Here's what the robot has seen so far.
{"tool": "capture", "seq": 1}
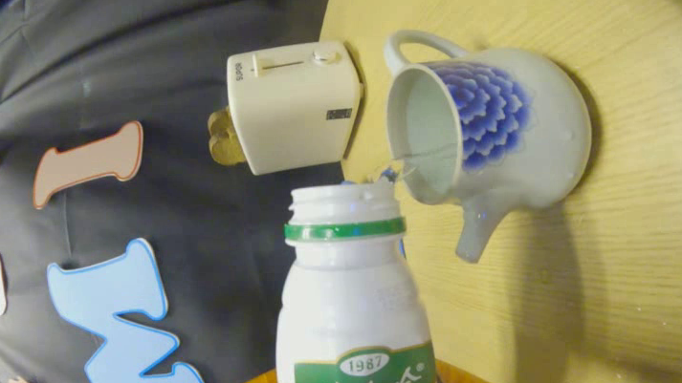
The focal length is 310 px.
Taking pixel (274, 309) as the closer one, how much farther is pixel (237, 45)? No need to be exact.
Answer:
11 centimeters.
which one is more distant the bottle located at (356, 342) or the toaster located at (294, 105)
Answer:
The toaster.
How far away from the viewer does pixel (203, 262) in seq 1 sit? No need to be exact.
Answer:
50 centimeters.
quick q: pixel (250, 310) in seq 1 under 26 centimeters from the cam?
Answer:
No.
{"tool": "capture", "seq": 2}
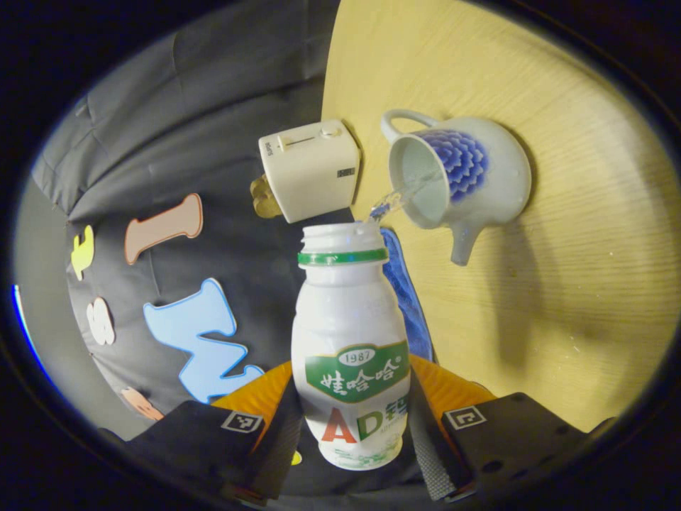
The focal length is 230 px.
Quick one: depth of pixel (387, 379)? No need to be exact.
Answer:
8 centimeters.
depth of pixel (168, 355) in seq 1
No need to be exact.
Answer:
43 centimeters.
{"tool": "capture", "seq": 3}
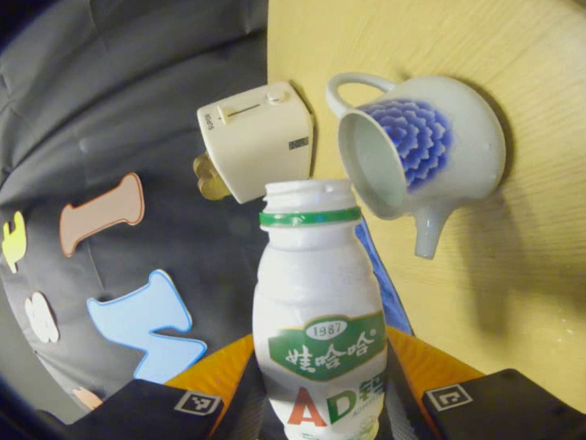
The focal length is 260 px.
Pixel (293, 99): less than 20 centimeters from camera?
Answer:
No.
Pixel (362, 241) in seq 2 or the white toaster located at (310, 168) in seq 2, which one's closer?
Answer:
Pixel (362, 241) in seq 2.
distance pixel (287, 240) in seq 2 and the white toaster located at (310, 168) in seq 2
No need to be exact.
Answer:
25 centimeters.
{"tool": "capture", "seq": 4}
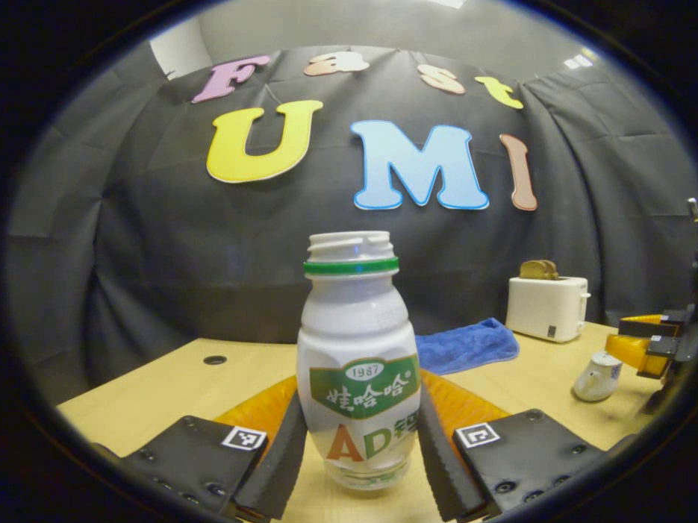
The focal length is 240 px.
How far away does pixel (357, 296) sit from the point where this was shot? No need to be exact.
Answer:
9 centimeters.
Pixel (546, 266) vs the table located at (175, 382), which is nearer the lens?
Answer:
The table located at (175, 382).
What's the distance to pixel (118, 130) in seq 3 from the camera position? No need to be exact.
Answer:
59 centimeters.
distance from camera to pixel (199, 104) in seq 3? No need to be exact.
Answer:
62 centimeters.
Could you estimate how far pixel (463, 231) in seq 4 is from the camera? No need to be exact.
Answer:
59 centimeters.
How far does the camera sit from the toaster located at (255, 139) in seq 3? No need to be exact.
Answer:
37 centimeters.
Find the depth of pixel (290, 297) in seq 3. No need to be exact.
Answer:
9 centimeters.
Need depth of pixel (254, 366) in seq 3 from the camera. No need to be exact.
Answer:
10 centimeters.
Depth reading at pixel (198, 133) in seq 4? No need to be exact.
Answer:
56 centimeters.
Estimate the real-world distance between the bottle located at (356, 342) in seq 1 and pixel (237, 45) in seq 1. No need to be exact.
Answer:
74 centimeters.
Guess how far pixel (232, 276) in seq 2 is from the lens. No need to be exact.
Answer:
53 centimeters.
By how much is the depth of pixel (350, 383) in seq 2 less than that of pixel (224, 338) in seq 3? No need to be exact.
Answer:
44 centimeters.
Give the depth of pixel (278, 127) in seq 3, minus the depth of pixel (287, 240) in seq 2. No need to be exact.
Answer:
-19 centimeters.
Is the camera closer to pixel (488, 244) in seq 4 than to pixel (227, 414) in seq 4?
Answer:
No.
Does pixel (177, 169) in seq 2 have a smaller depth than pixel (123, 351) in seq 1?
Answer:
No.
